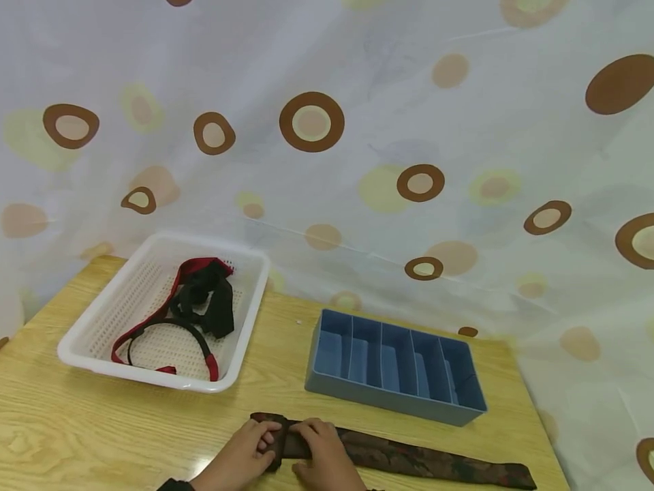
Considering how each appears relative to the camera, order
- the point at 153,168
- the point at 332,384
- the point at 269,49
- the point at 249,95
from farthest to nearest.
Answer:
the point at 332,384 → the point at 153,168 → the point at 249,95 → the point at 269,49

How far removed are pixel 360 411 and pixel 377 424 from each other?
0.117 feet

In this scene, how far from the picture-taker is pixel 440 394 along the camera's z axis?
26.77 inches

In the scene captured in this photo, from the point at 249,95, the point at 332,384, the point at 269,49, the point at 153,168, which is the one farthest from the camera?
the point at 332,384

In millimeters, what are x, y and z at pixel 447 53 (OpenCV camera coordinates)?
(151, -269, 440)

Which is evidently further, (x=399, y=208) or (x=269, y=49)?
(x=399, y=208)

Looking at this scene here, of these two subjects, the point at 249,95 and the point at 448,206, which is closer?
the point at 249,95

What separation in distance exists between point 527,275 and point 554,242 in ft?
0.29

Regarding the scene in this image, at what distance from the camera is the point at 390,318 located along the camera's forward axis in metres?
0.81

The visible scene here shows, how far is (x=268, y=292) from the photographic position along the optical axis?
0.78 meters

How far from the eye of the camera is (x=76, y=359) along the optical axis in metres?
0.46

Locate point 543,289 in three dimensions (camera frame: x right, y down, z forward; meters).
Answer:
(0.415, 0.093, 0.683)

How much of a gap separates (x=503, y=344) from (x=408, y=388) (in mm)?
291

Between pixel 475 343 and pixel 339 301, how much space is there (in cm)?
33.2

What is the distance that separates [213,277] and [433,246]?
0.46 metres

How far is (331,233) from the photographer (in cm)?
67.2

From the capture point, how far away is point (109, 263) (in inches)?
28.09

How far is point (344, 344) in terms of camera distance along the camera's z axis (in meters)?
0.70

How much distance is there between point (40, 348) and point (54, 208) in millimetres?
269

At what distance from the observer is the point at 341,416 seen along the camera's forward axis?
1.944ft

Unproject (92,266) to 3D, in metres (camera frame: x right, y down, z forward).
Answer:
(-0.511, 0.051, 0.698)

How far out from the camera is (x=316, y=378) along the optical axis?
2.026 ft
